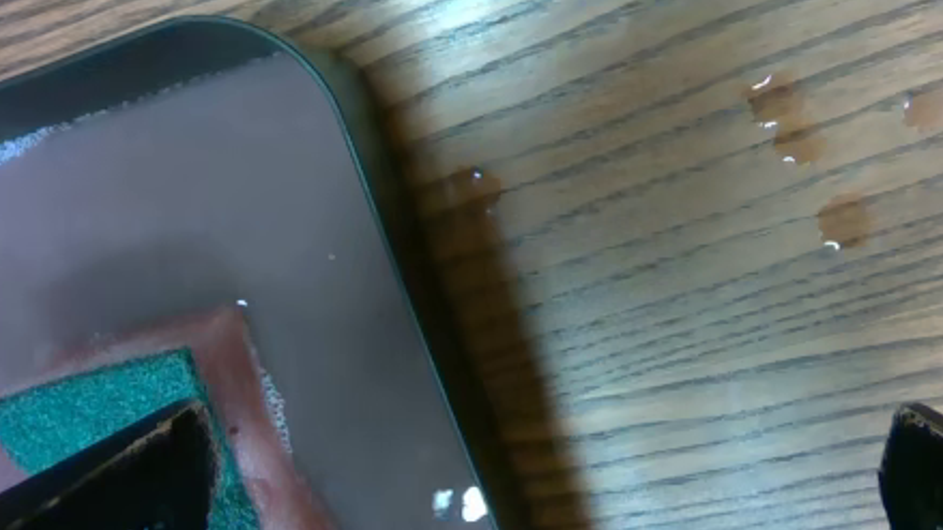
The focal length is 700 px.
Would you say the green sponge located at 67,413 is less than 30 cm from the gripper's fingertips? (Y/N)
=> Y
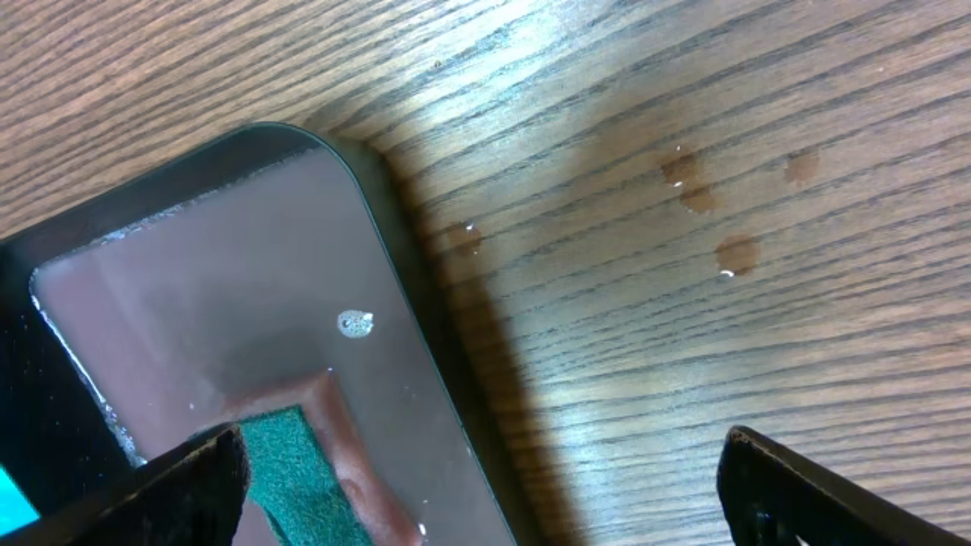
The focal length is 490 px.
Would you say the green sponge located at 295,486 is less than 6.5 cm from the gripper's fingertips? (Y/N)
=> N
